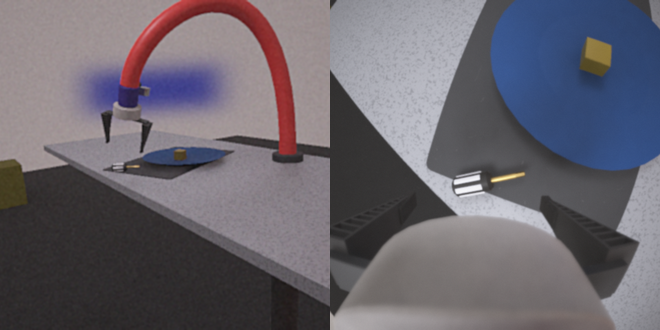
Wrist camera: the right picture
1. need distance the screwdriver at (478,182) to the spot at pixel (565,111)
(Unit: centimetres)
12.4 centimetres.
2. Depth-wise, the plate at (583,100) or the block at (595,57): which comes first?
The block.
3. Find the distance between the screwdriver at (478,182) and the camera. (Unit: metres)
0.201 metres.
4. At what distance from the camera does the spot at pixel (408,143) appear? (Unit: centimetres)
24.4 centimetres.
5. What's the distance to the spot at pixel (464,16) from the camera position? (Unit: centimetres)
22.2 centimetres.
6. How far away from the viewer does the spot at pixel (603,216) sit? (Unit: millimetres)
199 millimetres.
